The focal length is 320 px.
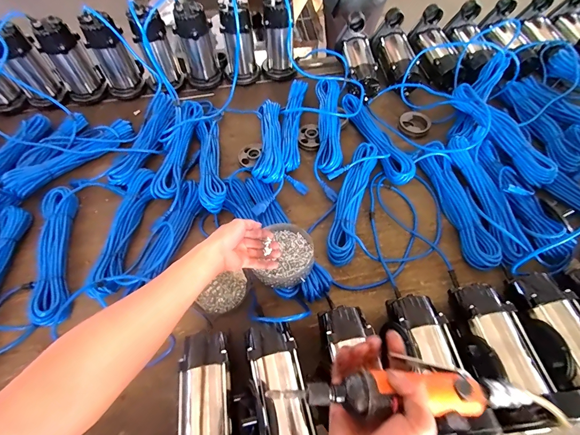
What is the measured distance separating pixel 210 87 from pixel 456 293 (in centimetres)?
95.8

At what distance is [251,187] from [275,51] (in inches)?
21.06

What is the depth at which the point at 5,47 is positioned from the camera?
0.85 m

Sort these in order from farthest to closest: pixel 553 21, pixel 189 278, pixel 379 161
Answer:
pixel 553 21
pixel 379 161
pixel 189 278

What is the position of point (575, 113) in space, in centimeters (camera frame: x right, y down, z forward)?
(81.6, -29.6, 91.6)

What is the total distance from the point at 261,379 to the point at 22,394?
1.115ft

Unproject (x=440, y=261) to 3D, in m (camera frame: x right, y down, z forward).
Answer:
(0.348, 0.101, 0.742)

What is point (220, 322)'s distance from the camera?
0.63 meters

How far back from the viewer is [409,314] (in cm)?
58.8

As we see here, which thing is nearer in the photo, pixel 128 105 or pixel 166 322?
pixel 166 322

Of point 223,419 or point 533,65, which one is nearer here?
point 223,419

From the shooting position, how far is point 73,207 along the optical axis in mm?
803

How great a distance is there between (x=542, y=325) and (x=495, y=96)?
0.76 m

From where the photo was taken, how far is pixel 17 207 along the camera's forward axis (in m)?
0.83

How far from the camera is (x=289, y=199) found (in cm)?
85.1

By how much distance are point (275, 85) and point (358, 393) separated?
1.06 meters

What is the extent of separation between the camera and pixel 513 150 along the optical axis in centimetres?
83.7

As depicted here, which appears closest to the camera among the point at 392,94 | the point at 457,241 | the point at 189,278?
the point at 189,278

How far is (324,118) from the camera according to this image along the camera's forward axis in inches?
35.94

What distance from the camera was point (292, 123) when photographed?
3.012ft

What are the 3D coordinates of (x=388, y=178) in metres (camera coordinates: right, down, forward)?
(0.256, -0.103, 0.838)

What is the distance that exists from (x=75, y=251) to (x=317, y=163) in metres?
0.63
